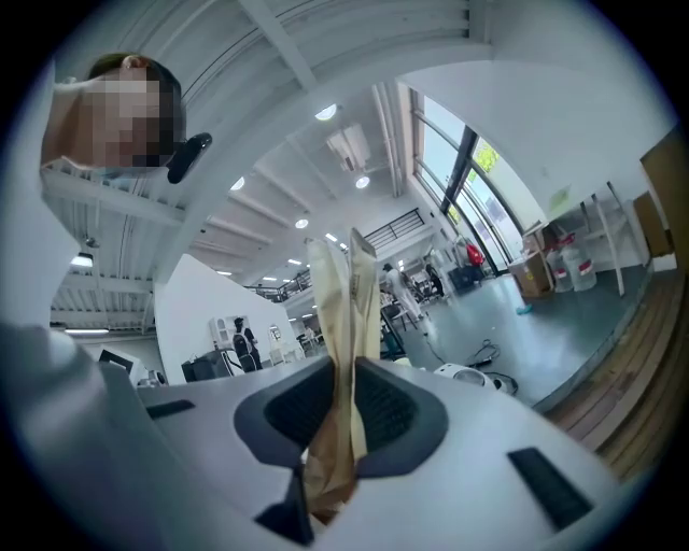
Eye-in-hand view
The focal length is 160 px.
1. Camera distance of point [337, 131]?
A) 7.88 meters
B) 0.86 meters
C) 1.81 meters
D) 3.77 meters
D
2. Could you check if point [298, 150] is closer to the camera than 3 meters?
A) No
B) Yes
A
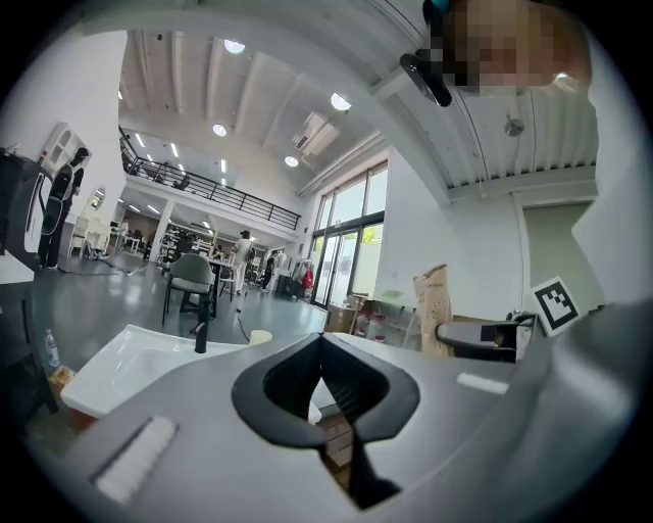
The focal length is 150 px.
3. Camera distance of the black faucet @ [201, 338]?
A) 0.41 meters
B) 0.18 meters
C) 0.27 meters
A
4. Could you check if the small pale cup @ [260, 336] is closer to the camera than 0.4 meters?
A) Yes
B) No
B
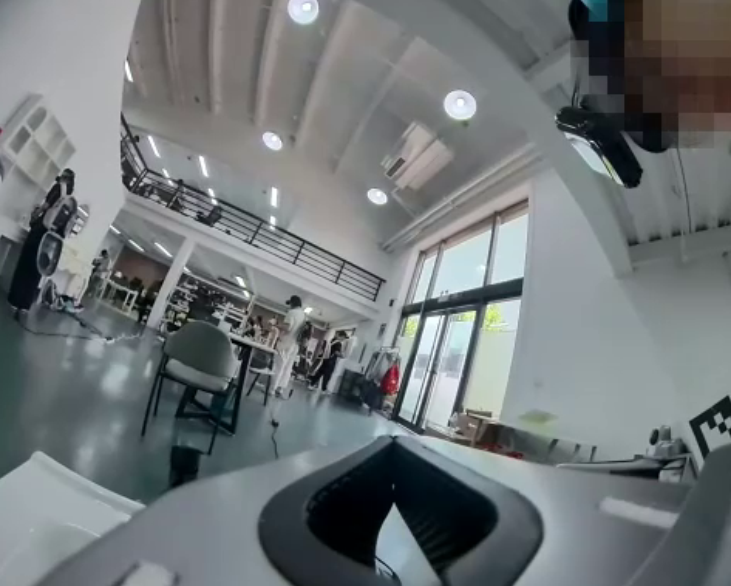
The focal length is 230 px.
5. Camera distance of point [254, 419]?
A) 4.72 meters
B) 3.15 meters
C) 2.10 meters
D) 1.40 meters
C
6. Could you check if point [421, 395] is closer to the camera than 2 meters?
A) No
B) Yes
A
